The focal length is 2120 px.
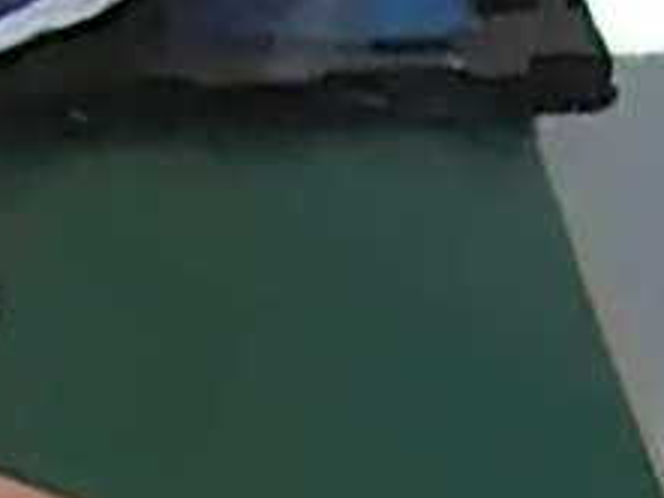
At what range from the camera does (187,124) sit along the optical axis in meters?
0.577

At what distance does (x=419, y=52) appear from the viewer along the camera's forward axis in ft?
1.954

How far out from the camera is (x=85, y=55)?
600 millimetres

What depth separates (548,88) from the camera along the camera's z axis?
0.585 m

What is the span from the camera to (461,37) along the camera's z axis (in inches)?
23.76

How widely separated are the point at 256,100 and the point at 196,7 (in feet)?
0.228

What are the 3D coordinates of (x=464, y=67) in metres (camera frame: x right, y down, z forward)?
(0.036, -0.050, 0.588)

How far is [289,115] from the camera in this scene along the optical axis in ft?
1.903

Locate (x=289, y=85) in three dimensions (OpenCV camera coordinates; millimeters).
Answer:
(-12, -45, 589)

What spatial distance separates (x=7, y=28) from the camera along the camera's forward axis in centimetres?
60.5

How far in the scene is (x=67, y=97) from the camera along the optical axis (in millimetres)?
592

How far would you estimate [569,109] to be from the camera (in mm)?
590

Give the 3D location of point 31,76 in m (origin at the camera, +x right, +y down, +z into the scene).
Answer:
(-0.085, -0.049, 0.595)
